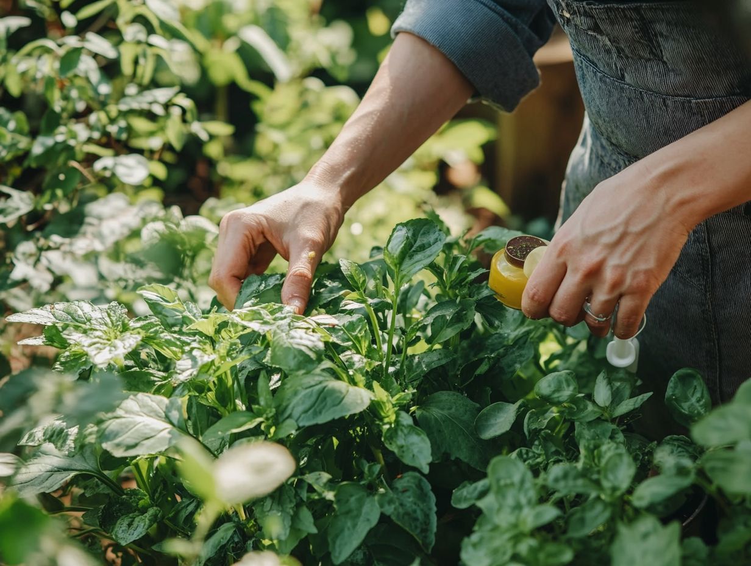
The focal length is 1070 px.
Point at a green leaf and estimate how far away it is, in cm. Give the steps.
Position in the image: (318, 399)
Edge pixels: (274, 400), (371, 397)
Size in the image = √((371 − 274)² + (400 − 397)²) = 97 px
Physical size ≈ 8.0 cm
Distance = focal length × physical size ÷ size in the image = 1070 × 8.0 ÷ 97 = 88.2 cm
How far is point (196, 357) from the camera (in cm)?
92.8
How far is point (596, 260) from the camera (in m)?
0.995
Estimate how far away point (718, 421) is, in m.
0.778
